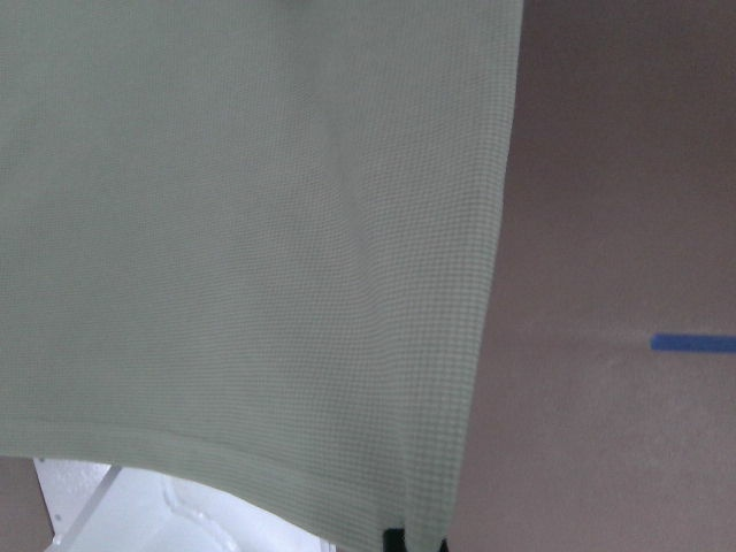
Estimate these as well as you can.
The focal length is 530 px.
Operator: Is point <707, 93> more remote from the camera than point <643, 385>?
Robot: no
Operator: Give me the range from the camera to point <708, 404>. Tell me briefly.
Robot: The depth at point <708, 404> is 28.9 cm.
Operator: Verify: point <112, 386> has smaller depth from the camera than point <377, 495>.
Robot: no
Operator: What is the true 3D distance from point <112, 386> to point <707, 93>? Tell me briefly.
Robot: Straight-line distance, point <112, 386> to point <707, 93>: 32.1 cm.
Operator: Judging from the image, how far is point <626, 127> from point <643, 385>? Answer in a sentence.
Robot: A string stretched from point <626, 127> to point <643, 385> would measure 14.1 cm.
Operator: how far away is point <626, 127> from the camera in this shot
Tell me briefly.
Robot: Measured from the camera, point <626, 127> is 26.9 cm away.
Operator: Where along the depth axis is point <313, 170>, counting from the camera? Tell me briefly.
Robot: The range from the camera to point <313, 170> is 23.9 cm.
